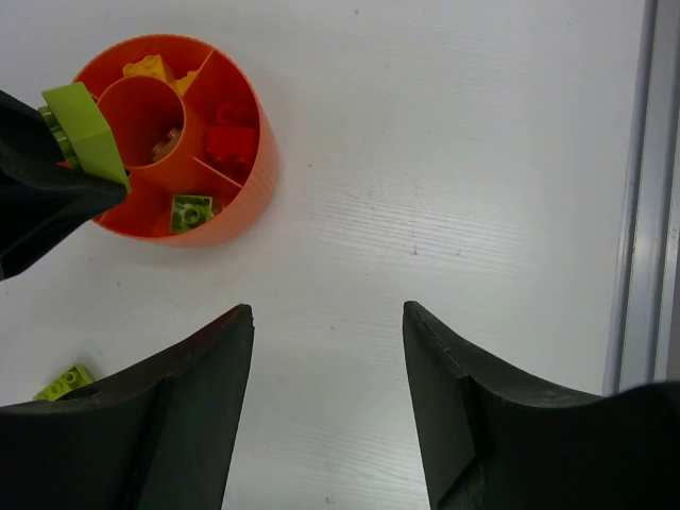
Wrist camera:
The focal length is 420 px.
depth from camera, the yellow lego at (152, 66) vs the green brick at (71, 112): farther
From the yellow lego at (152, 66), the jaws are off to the right as seen in the photo.
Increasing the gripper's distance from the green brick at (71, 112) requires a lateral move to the right.
